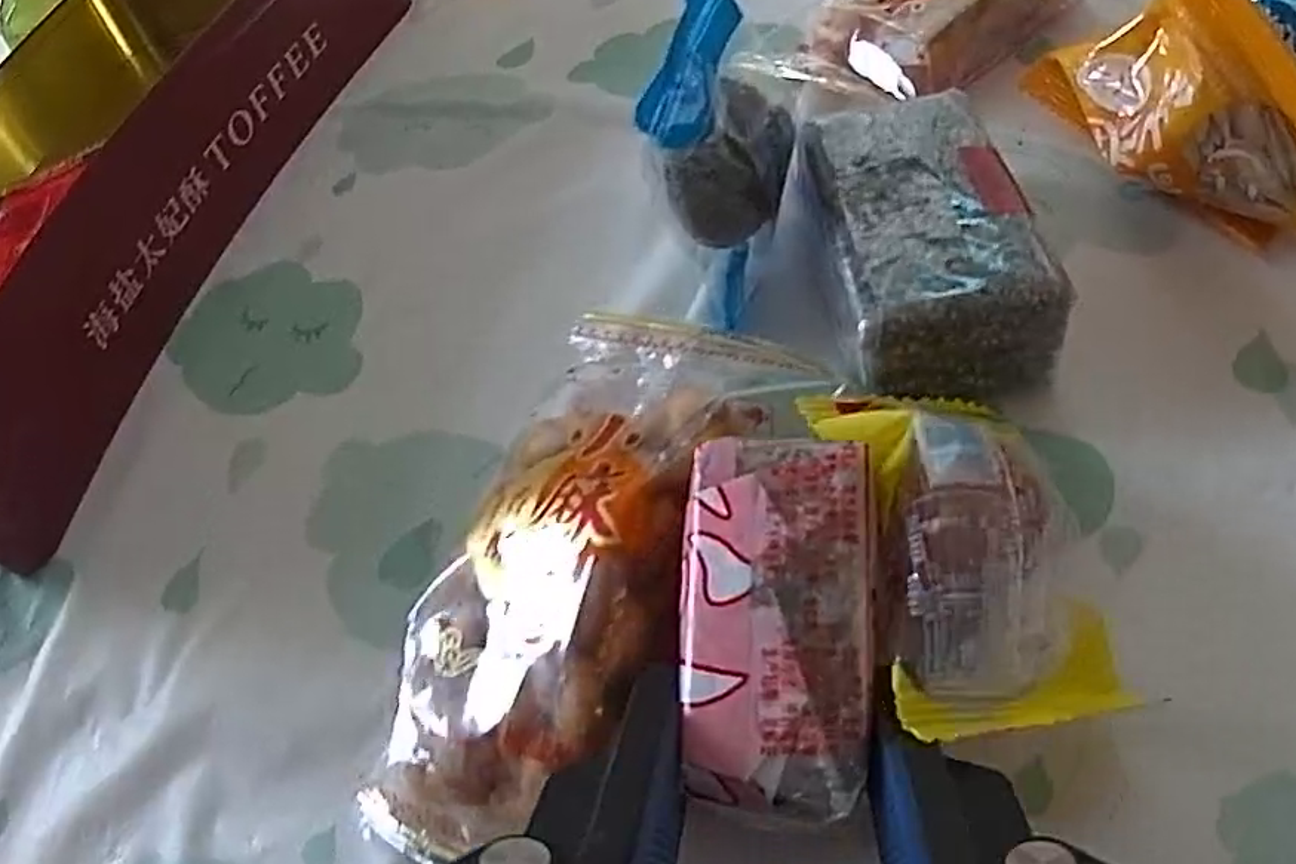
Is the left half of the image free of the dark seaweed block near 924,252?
Yes

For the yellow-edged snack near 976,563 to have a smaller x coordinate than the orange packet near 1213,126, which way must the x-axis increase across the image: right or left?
Right

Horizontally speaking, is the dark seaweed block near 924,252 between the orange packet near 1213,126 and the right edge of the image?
No

